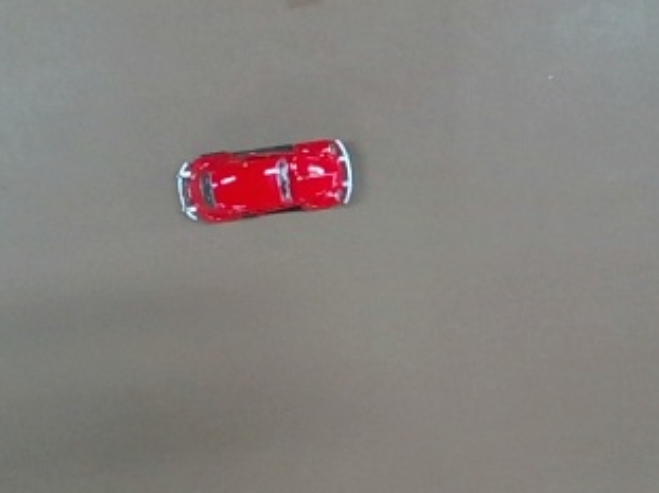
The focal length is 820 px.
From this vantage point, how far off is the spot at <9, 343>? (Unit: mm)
about 601 millimetres
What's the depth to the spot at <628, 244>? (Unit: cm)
about 55.9 centimetres
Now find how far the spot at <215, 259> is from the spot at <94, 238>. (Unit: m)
about 0.087 metres
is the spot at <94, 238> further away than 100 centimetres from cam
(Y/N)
N
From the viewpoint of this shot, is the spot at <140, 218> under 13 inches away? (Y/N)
N
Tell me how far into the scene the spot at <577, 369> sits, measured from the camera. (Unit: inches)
about 22.6 inches
